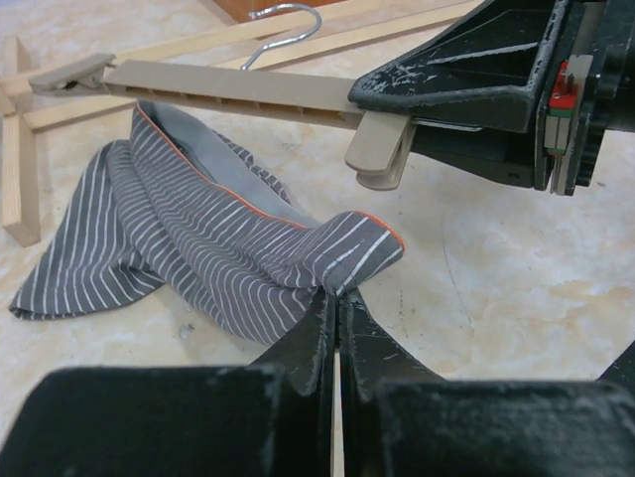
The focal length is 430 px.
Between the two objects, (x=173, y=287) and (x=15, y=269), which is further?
(x=15, y=269)

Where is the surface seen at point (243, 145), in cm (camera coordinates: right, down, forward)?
(-6.1, -7.7, 36.0)

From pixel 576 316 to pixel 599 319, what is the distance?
1.4cm

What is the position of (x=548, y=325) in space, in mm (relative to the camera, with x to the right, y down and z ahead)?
(139, 52, 250)

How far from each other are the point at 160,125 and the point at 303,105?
159mm

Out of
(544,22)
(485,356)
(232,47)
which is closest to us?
(544,22)

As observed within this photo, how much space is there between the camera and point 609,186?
0.315 m

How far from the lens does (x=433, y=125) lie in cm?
18.5

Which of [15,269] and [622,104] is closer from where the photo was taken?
[622,104]

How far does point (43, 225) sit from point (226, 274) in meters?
0.191

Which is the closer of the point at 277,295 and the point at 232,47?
the point at 277,295

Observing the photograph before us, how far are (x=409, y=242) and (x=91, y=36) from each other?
0.433 metres

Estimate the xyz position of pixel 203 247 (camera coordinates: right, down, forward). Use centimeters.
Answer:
(-6.0, 0.5, 23.1)

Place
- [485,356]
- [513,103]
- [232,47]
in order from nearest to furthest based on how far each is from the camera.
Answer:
[513,103] → [485,356] → [232,47]

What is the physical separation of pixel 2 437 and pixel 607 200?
0.410 meters

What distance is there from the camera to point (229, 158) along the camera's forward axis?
0.289 m

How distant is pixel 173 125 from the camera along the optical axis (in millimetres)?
321

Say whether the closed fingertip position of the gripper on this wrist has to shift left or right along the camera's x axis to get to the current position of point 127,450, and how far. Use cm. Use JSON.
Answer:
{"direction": "left", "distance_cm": 2.1}

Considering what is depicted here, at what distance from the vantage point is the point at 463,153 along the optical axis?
188 millimetres

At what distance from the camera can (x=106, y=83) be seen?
0.279 m

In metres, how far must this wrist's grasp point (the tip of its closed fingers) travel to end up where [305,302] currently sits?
0.020

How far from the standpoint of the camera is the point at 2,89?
0.344m

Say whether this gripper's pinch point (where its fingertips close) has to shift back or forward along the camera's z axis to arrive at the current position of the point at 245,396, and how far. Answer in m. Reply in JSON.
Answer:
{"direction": "back", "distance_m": 0.116}

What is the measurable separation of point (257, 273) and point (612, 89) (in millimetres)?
153

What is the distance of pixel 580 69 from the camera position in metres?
0.132

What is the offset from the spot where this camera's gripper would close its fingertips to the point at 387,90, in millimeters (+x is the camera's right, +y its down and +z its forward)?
(23, -83, 33)

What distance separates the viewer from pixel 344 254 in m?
0.142
